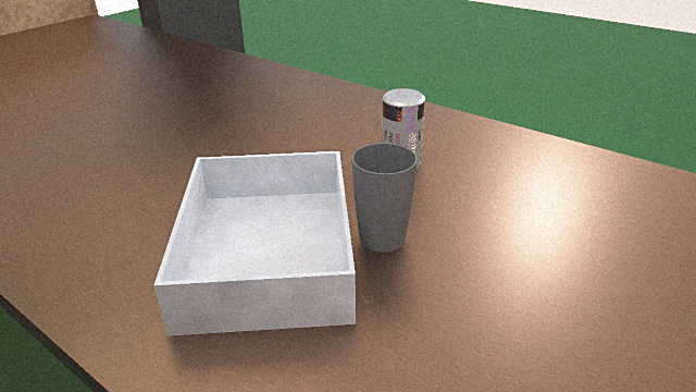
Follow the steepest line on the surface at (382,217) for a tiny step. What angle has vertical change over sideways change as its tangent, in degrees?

85°.

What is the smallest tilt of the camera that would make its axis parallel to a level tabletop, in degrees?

32°.

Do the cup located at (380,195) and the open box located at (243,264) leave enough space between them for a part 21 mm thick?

Nope.

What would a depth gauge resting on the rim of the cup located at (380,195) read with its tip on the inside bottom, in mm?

118 mm.

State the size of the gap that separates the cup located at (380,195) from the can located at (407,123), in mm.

135 mm.

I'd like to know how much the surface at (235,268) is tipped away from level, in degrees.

0°.

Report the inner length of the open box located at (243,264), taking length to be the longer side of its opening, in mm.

263 mm.

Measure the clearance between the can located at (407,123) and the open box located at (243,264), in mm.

101 mm.

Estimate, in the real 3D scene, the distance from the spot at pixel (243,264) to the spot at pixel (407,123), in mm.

332 mm.

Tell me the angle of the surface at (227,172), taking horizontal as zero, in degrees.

90°.

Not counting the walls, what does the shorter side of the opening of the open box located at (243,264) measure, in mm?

195 mm.

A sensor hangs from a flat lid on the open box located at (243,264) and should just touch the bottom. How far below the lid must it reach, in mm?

67 mm.

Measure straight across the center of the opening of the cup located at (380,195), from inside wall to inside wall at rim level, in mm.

77 mm.

